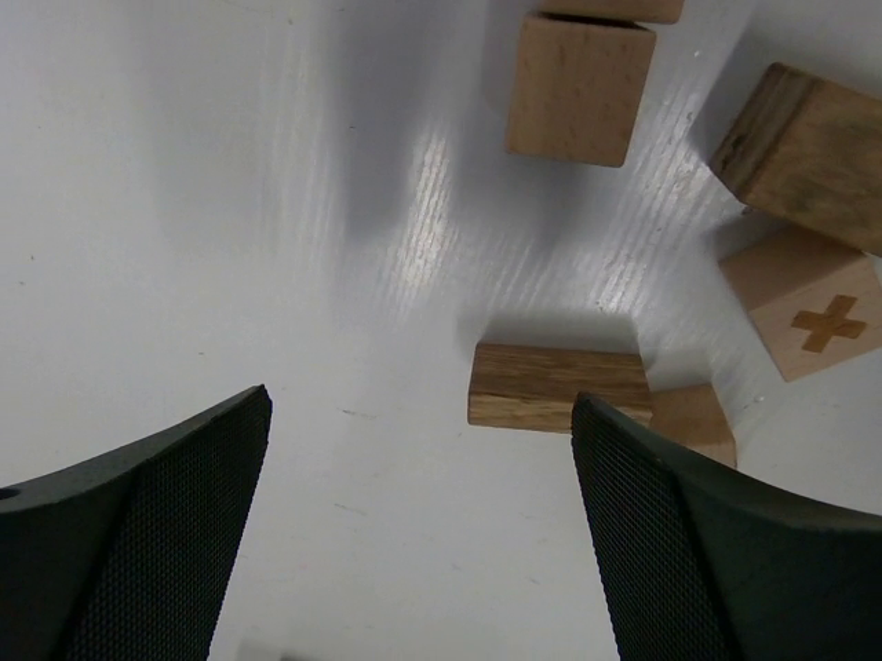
How far laterally do the gripper fingers have to travel to be aligned with the darker wooden block at (801, 154)? No need to be exact. Answer in a sentence.
=> The lateral move that lines the hand up with the darker wooden block at (801, 154) is 89 millimetres to the right.
In the direction the gripper is pointing, how far off is the darker wooden block at (801, 154)? No need to be exact. Answer in a sentence.
=> Along where the gripper points, the separation between its tips and the darker wooden block at (801, 154) is 29 millimetres.
